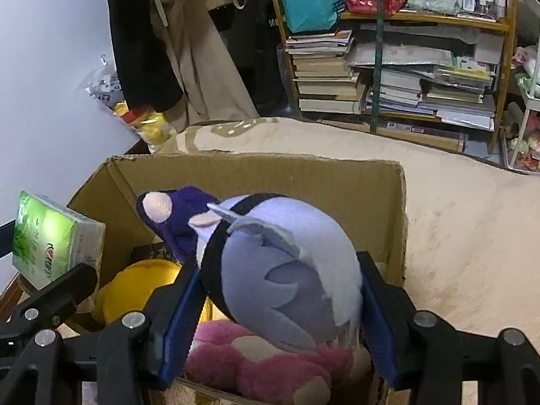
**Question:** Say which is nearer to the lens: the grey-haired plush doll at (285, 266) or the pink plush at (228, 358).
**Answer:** The grey-haired plush doll, I think.

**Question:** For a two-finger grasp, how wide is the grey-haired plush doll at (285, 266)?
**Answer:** The grey-haired plush doll at (285, 266): about 47 millimeters.

